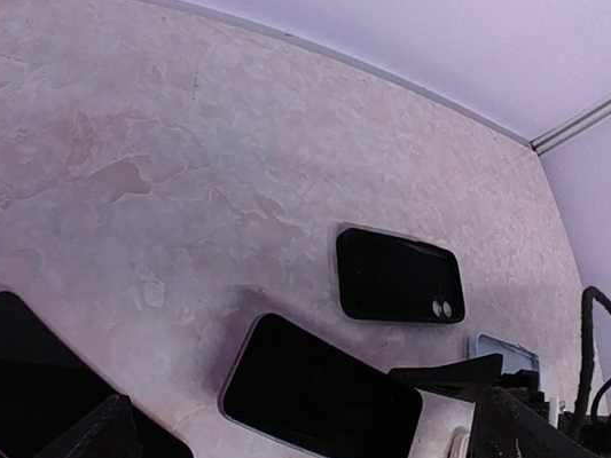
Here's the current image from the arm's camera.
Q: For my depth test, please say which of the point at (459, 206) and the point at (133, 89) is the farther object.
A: point at (459, 206)
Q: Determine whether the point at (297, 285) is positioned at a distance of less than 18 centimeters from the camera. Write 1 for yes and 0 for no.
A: 0
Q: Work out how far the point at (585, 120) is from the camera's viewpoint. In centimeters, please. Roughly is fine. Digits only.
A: 69
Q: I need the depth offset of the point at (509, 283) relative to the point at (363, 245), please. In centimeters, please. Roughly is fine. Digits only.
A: 13
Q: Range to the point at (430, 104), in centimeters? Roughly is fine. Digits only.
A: 53
